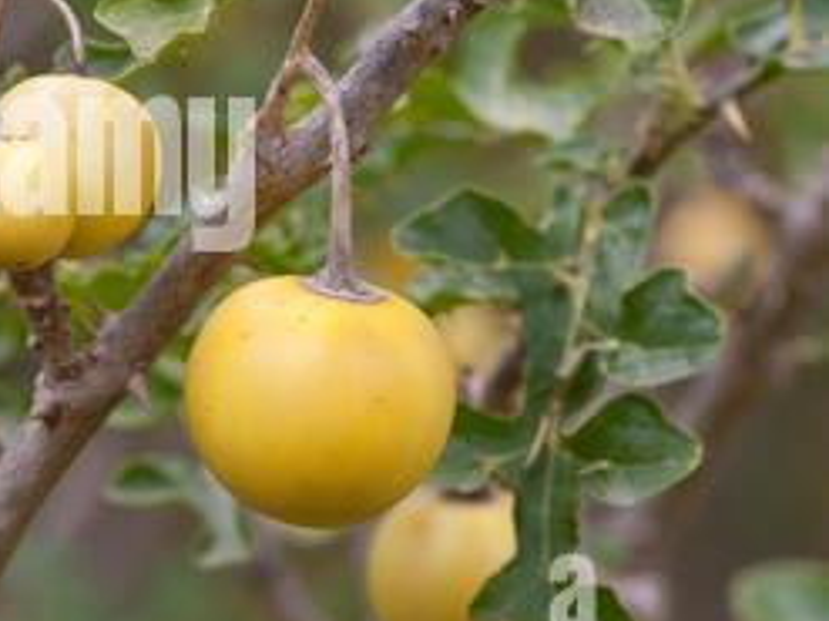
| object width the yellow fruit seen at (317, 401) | 25mm |
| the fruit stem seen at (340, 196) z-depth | 266mm |
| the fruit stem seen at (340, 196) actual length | 24mm |
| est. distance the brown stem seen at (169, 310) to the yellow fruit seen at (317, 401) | 27mm |
